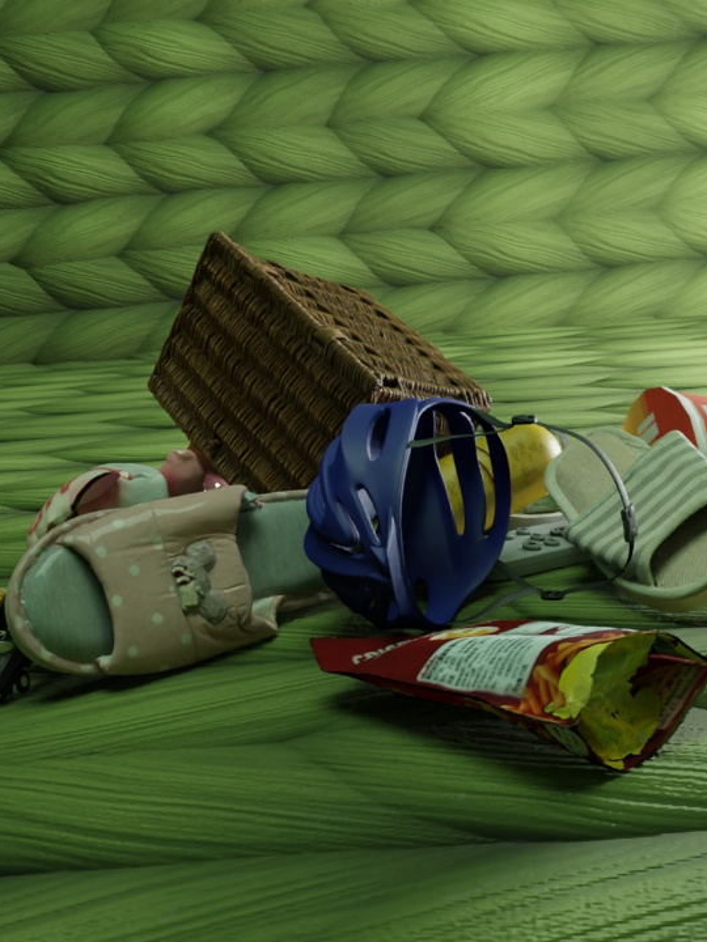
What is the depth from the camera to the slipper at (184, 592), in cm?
80.1
